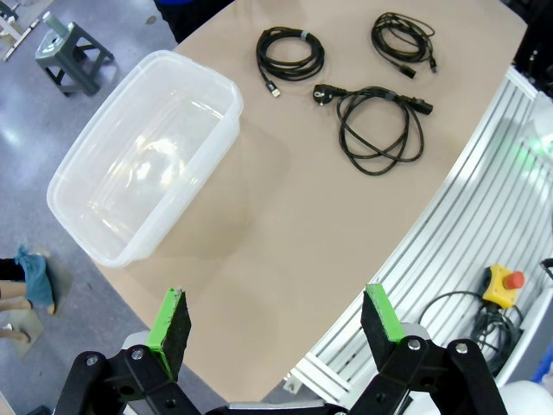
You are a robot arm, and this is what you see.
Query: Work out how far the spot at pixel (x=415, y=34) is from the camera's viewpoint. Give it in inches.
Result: About 22.0in
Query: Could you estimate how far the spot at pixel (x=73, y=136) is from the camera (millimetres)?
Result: About 1604mm
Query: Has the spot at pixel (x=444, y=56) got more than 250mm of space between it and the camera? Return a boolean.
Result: True
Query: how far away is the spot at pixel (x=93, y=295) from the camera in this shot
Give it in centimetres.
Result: About 140.2cm
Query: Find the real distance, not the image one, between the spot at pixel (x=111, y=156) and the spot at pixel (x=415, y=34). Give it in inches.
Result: About 26.7in
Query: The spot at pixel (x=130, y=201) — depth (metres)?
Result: About 0.526m
